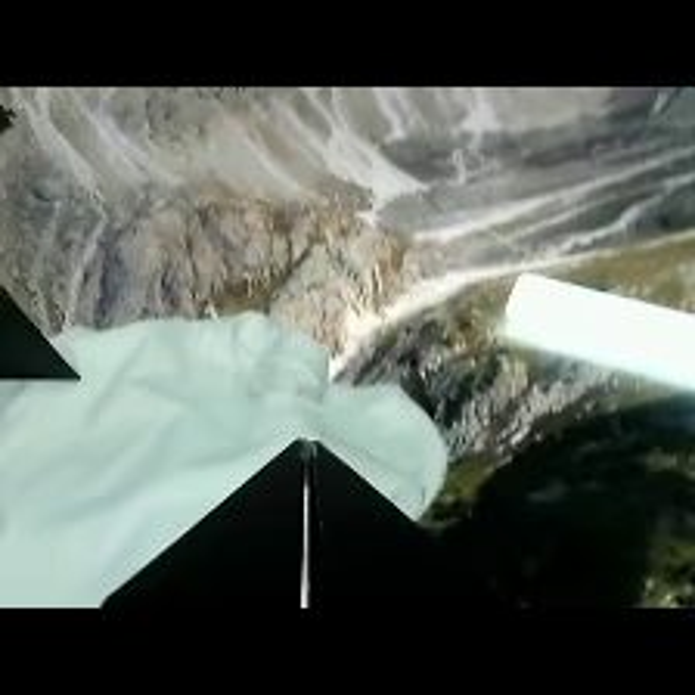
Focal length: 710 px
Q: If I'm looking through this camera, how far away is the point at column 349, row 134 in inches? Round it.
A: The depth is 22 in.
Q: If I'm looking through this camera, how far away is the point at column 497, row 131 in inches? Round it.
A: The depth is 21 in.
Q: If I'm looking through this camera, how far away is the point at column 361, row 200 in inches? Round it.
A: The depth is 22 in.
